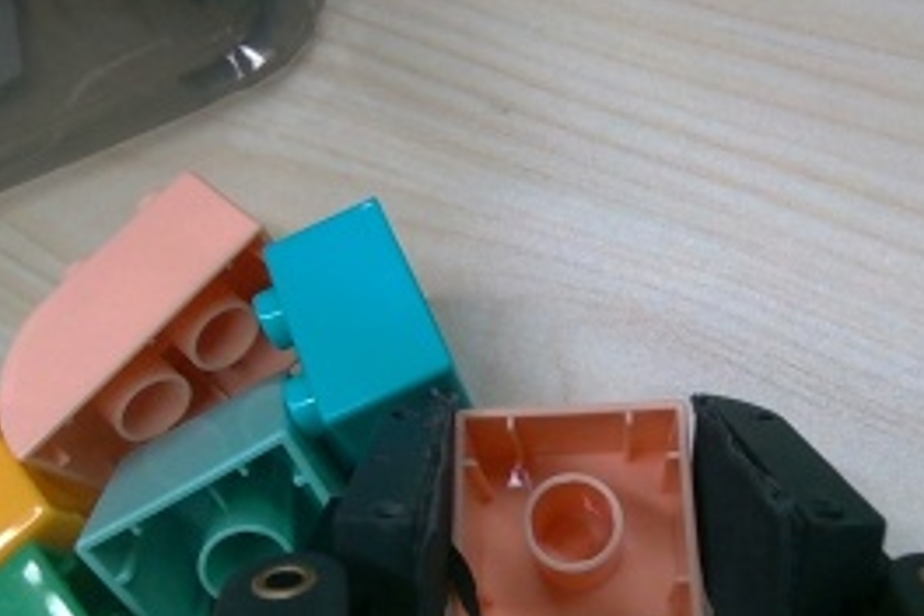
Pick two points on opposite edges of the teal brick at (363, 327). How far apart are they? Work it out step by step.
Physical size ~ 1.9 cm
Edges: (299, 357), (426, 299)
Size in the image = sqrt((426 - 299)**2 + (357 - 299)**2) = 140 px
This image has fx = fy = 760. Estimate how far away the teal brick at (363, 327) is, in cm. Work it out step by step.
Depth = focal length * physical size / size in the image = 760 * 1.9 / 140 = 10.3 cm
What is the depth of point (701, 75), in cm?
15.3
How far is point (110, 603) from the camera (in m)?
0.103
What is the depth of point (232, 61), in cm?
16.6
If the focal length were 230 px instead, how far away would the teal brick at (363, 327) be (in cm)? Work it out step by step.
Depth = focal length * physical size / size in the image = 230 * 1.9 / 140 = 3.1 cm
